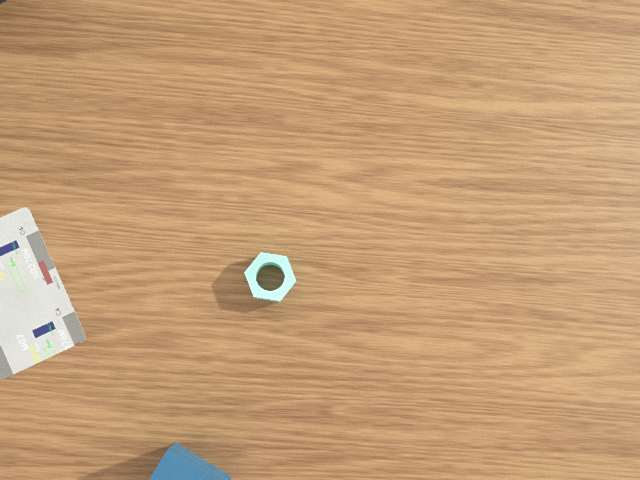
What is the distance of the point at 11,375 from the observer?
46.5 centimetres

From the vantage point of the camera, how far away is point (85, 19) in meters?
0.497

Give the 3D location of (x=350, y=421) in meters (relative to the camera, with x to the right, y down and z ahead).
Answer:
(0.017, 0.104, 0.472)

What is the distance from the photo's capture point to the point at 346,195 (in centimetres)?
49.0

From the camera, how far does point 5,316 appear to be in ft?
1.538

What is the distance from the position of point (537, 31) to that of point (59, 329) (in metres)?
0.339

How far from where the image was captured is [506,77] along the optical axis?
1.660 ft

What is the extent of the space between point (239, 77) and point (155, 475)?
234 mm

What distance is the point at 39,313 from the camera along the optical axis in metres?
0.470

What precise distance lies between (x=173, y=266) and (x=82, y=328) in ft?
0.204

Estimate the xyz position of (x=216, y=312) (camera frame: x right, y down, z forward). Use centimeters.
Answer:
(-6.0, 4.2, 47.6)

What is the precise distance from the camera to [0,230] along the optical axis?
0.476 metres

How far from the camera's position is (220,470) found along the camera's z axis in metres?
0.461

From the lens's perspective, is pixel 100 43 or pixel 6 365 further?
pixel 100 43

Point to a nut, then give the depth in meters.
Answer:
(275, 261), 0.469 meters

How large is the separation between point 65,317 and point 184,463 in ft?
0.368
